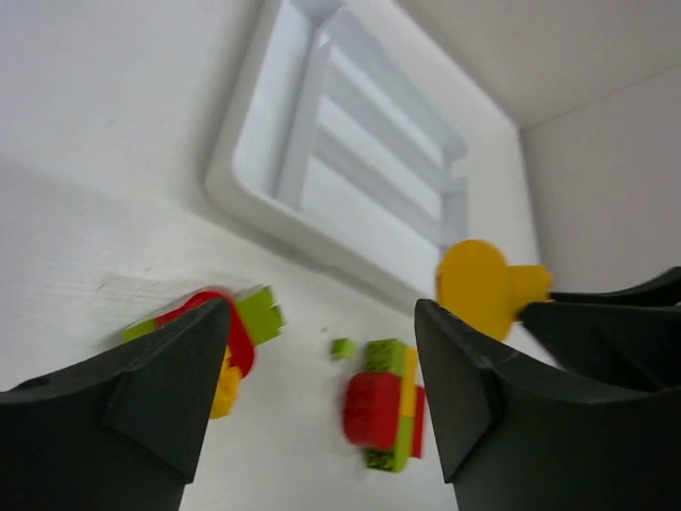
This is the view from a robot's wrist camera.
[request] the lime green brick @ column 386, row 353 broader than 2 centimeters
Write 1 for yes and 0 for no.
[reply] 1
[request] What's the distance from my viewpoint to the white plastic tray @ column 334, row 157?
[reply] Depth: 39.8 centimeters.
[request] camera to the lime green brick @ column 386, row 353 distance pls
[reply] 37.9 centimeters from the camera.
